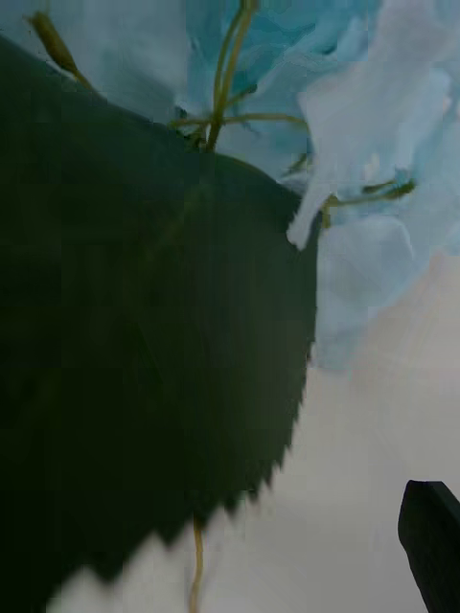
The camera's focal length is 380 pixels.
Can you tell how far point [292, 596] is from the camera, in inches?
About 8.1 in from the camera.
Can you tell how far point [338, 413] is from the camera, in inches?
About 6.8 in from the camera.
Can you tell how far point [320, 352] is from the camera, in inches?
About 6.6 in from the camera.
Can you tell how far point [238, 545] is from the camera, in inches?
About 7.9 in from the camera.
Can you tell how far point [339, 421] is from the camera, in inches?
About 6.9 in from the camera.
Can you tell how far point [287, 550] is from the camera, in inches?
About 7.8 in from the camera.
